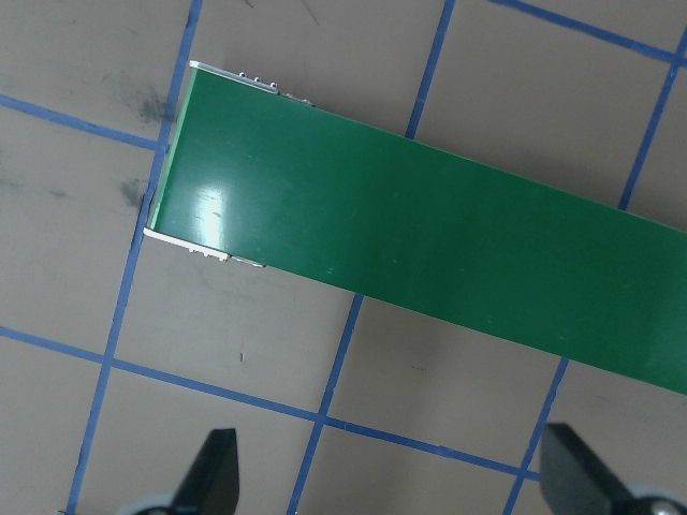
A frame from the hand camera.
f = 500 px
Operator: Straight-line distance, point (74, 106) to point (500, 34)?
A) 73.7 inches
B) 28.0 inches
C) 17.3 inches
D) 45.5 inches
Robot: C
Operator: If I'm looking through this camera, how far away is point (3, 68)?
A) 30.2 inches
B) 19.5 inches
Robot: B
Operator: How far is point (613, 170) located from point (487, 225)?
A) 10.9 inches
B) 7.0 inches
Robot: B
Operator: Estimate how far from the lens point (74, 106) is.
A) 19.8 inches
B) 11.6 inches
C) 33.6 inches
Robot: A
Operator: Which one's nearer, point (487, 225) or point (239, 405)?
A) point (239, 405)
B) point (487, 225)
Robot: B
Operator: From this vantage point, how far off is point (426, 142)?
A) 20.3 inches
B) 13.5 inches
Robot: A
